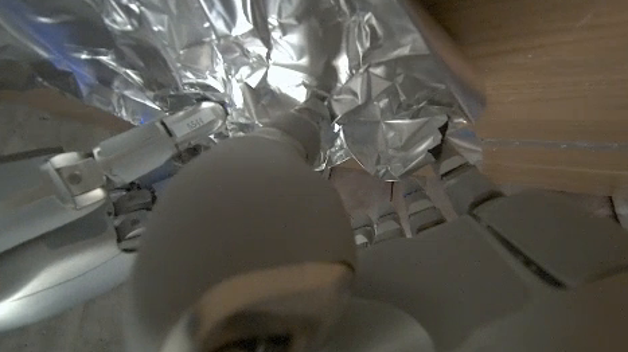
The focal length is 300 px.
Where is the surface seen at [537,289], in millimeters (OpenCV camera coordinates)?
(40, 19, 50)

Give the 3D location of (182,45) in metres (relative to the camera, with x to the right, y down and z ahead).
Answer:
(-0.060, -0.056, 0.144)

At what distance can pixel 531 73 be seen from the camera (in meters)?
0.161

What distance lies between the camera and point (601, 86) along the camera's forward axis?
0.520 ft

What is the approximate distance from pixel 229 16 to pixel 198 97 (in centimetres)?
5.3

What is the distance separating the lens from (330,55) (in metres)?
0.126

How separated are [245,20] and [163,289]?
0.355ft

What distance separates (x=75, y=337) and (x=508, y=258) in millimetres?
1055

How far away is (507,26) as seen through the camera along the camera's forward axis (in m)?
0.128

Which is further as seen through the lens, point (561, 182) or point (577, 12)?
point (561, 182)

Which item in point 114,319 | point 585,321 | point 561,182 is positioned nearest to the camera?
point 585,321

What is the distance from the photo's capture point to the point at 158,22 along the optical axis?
0.138m

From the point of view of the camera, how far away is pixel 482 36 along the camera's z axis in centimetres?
13.9

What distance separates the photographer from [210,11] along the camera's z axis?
127mm

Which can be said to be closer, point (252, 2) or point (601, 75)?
point (252, 2)

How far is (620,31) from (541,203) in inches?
4.55

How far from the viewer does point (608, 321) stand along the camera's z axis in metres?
0.042
